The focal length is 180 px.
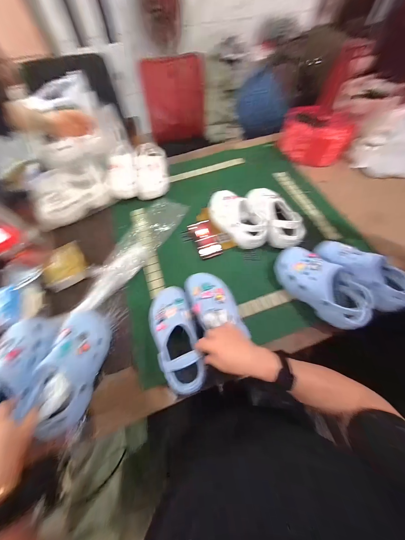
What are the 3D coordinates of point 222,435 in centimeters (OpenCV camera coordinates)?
(5.4, 43.4, 48.4)

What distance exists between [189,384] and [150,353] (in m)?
0.155

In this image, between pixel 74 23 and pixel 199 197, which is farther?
pixel 74 23

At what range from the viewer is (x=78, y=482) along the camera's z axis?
1.522 ft

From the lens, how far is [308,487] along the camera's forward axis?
0.376 meters

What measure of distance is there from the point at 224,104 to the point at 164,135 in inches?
28.97

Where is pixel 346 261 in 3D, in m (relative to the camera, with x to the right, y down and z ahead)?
(0.403, -0.023, 0.518)

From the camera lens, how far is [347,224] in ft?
2.328

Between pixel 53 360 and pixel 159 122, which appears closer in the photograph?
pixel 53 360

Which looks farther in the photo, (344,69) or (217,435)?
(344,69)

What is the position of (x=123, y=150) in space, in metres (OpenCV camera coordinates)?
(-0.330, -0.499, 0.768)

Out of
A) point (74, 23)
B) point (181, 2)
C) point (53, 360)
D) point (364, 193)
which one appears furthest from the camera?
point (74, 23)

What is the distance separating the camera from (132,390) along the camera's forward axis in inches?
18.50

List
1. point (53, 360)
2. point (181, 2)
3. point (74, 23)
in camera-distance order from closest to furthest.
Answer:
1. point (53, 360)
2. point (181, 2)
3. point (74, 23)

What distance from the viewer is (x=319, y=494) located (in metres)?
0.362

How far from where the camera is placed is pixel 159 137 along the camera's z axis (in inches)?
69.93

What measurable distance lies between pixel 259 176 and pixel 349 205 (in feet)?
1.805

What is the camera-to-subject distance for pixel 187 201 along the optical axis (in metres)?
1.132

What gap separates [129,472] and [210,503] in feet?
0.861

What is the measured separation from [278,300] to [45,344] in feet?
2.115

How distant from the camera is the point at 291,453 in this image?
413 millimetres

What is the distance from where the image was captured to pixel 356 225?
3.417ft

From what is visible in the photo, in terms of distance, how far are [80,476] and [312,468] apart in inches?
22.00
